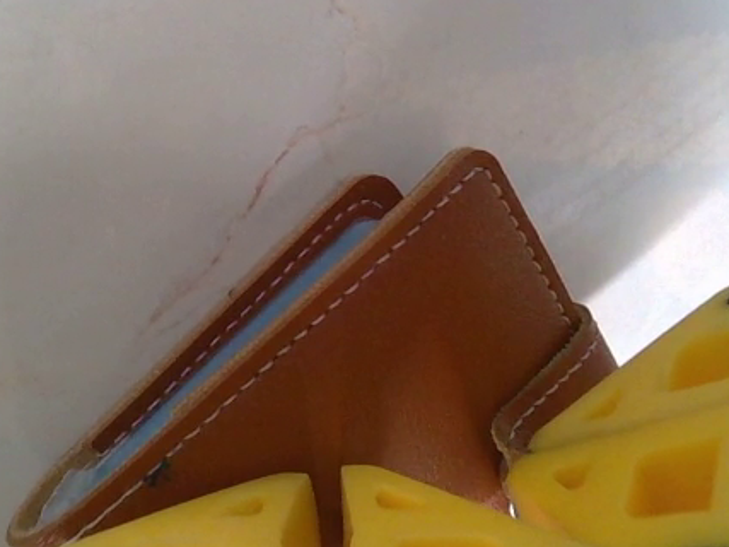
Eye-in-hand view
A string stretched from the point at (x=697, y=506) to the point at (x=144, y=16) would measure 91 millimetres.
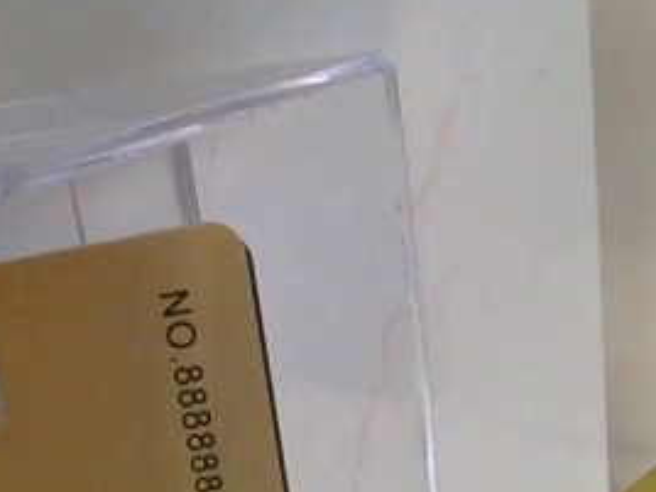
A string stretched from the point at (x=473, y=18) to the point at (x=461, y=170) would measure 51 millimetres.
